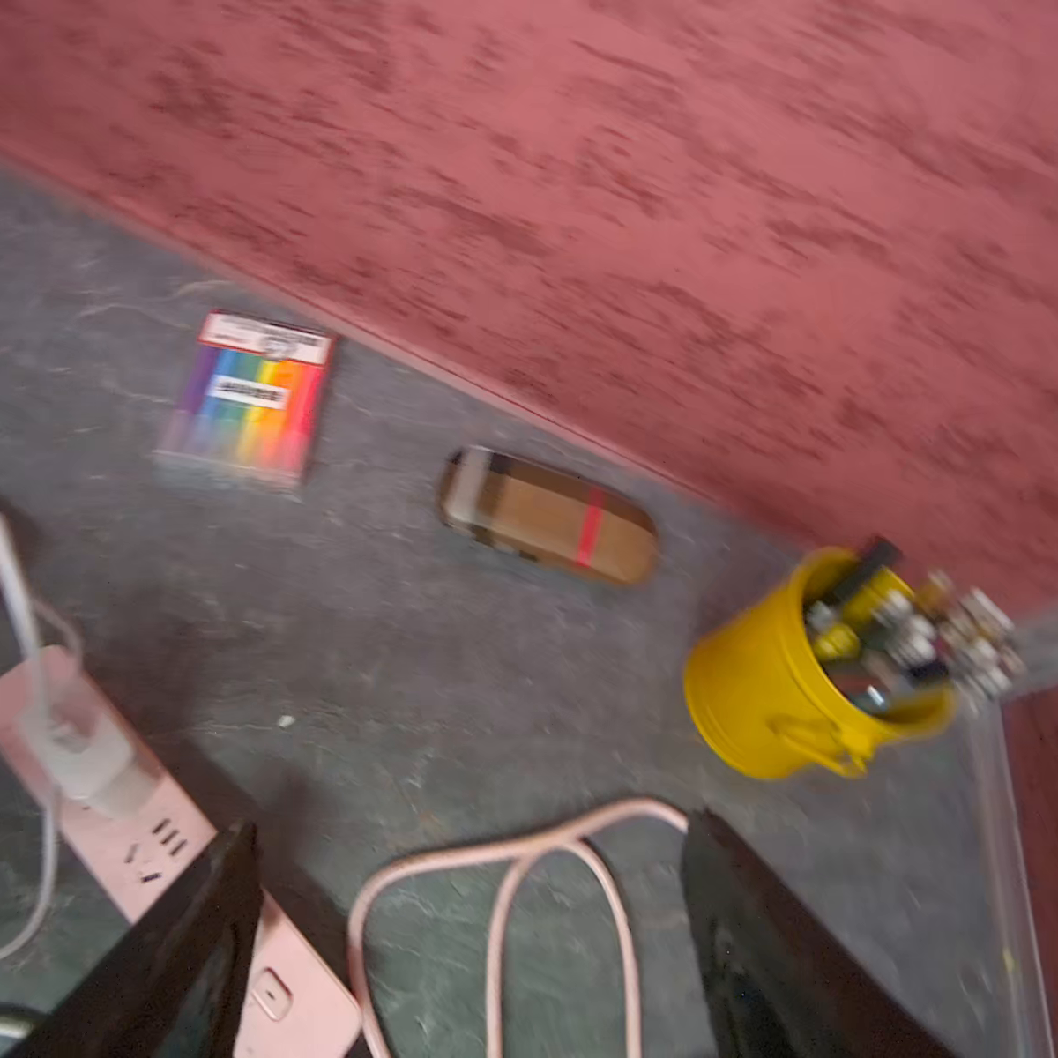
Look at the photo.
The white charger, when compared with the plaid case at pixel (547, 517) in the photo, sits on the left.
Against the plaid case at pixel (547, 517), in depth from the camera, the white charger is closer.
The vertical direction in the picture that takes the white charger to the plaid case at pixel (547, 517) is up.
